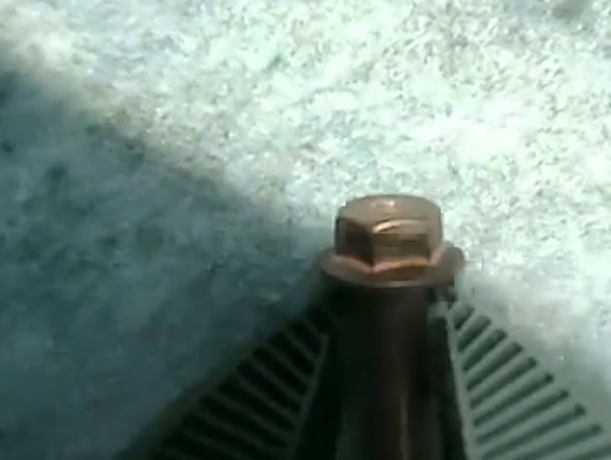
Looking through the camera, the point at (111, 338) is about 12.3 cm away.
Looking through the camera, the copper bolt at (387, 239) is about 11.1 cm away.
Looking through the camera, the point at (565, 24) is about 11.1 cm away.
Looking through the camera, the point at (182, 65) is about 11.2 cm away.
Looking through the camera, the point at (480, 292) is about 12.2 cm away.
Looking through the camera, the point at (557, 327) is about 12.4 cm away.
